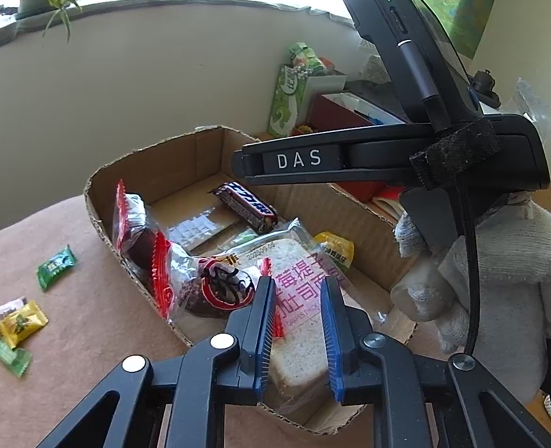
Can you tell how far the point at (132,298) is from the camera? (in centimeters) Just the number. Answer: 21.1
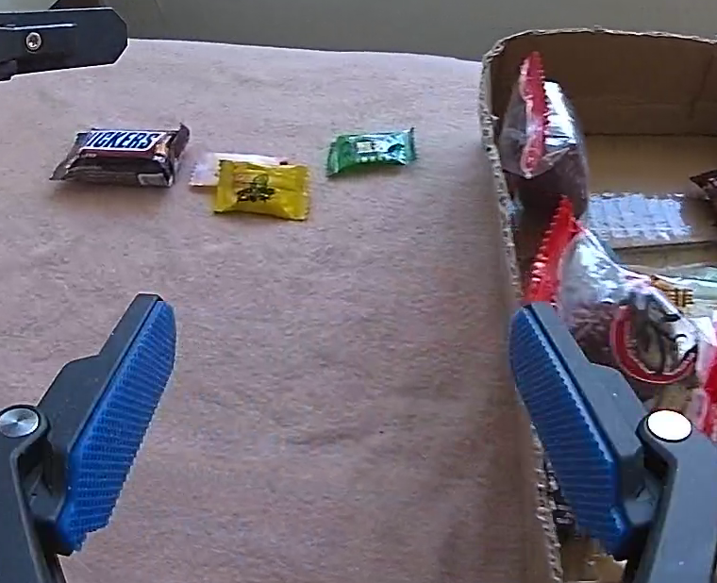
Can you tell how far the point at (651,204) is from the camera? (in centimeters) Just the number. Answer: 25.6
